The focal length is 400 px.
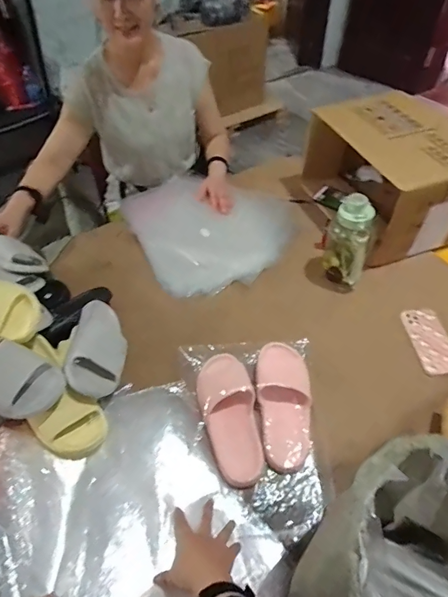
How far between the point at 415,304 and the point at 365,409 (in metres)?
0.31

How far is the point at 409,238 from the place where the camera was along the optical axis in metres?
0.95

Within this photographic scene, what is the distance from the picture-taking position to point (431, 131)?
37.06 inches

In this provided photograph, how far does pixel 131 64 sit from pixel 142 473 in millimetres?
1013

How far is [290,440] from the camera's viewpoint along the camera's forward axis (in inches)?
27.39

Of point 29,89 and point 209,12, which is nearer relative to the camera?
point 29,89

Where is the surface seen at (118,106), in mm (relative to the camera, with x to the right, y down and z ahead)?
(-294, -533, 1101)

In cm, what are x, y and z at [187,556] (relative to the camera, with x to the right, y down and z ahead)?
(-5.5, 39.0, 60.0)

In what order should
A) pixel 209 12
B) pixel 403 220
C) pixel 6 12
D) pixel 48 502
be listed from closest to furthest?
pixel 48 502
pixel 403 220
pixel 6 12
pixel 209 12

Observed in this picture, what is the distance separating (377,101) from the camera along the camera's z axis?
1055 mm

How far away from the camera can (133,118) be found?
3.682ft

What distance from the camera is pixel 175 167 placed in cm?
130.1

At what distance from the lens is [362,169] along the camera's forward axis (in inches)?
47.33

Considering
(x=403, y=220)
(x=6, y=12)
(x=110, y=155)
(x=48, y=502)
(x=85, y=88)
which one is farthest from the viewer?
(x=6, y=12)

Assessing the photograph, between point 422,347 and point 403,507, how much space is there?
0.38m

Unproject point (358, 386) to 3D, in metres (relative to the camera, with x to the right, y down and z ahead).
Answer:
(0.364, 0.237, 1.071)

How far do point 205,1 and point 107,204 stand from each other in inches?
62.58

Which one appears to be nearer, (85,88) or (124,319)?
(124,319)

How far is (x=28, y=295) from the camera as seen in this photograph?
70.2 centimetres

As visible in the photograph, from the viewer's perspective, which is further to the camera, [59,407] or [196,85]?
[196,85]

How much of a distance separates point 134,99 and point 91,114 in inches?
5.40

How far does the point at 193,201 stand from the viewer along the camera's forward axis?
112.4cm

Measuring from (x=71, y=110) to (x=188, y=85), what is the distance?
0.33 metres
